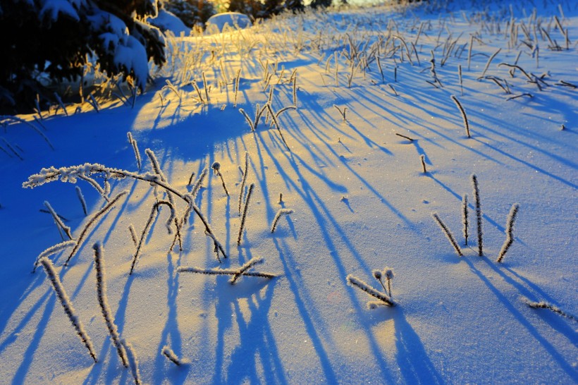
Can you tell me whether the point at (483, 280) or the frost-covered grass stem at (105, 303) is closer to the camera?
The frost-covered grass stem at (105, 303).
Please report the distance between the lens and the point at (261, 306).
Around 90.2 cm.
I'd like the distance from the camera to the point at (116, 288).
Around 99.7 cm.
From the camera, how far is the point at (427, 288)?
Around 90.0 cm.
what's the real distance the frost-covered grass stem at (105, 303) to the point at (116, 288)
Around 24.2 cm.
